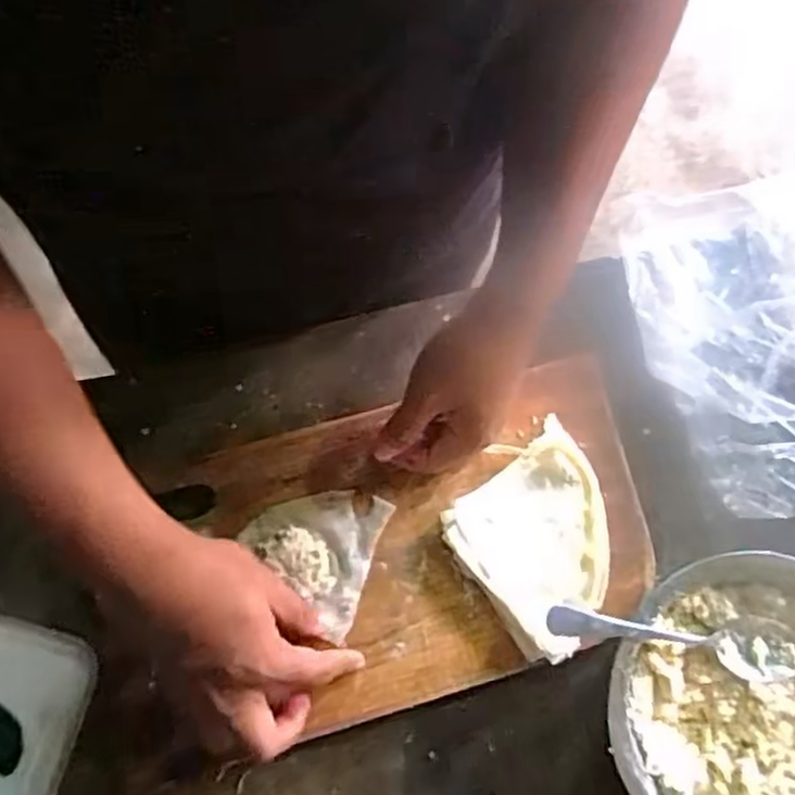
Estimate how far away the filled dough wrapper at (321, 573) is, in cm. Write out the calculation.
Opposite edges: (378, 495), (325, 641)
Physical span ~ 10.2 cm
Span in the image = sqrt((378 - 325)**2 + (641 - 495)**2) = 155 px
Focal length ~ 750 px
Depth = focal length * physical span / span in the image = 750 * 10.2 / 155 = 49.4 cm
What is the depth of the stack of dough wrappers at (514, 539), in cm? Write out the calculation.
Opposite edges: (457, 497), (572, 656)
Physical span ~ 13.0 cm
Span in the image = sqrt((572 - 457)**2 + (656 - 497)**2) = 196 px
Depth = focal length * physical span / span in the image = 750 * 13.0 / 196 = 49.7 cm
